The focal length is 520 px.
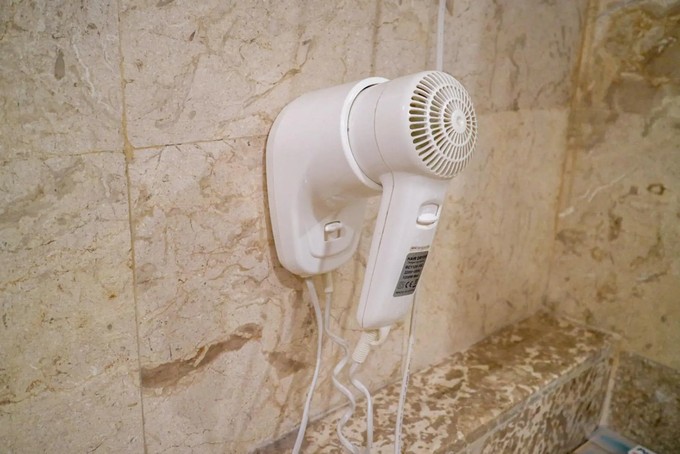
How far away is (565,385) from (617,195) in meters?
0.35

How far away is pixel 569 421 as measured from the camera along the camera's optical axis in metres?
0.93

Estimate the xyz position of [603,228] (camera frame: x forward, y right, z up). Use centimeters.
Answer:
(96, 49, 0)

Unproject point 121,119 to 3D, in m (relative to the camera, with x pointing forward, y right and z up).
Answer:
(0.46, -0.19, 0.09)

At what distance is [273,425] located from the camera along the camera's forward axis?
66cm

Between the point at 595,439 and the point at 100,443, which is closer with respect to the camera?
the point at 100,443

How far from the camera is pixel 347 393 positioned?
60cm

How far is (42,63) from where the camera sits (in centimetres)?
41

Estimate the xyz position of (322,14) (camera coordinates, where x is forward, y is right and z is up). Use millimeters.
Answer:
(574, -19, 233)

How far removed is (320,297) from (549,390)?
451mm

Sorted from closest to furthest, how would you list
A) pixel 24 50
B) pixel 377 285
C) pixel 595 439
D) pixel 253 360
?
pixel 24 50
pixel 377 285
pixel 253 360
pixel 595 439

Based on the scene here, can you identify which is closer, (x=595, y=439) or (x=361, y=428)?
(x=361, y=428)

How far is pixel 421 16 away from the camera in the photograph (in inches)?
26.3

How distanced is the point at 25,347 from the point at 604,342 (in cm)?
92

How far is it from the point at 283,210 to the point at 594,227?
2.23ft

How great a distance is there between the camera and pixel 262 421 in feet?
2.11

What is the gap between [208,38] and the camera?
0.50m

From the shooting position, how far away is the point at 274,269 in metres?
0.61

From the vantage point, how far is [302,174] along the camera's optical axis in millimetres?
525

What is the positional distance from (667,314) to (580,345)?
0.15 m

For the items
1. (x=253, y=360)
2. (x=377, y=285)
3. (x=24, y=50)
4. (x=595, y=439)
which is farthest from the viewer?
(x=595, y=439)

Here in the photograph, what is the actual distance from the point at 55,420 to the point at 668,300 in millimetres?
923
